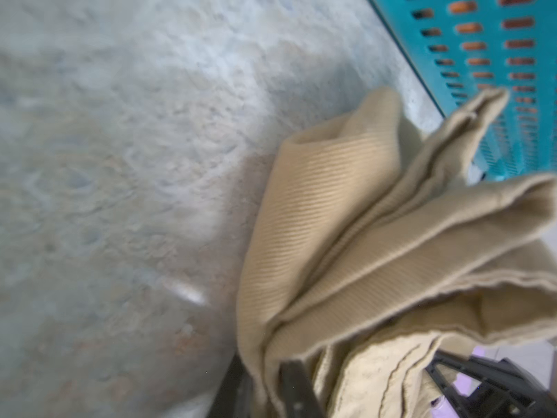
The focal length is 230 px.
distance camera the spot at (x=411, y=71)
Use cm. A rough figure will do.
Around 14cm.
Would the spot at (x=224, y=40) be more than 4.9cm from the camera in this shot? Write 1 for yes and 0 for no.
1
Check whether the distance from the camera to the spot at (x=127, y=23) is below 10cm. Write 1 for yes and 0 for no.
1
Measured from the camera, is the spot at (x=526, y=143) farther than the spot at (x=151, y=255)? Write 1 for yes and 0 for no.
1
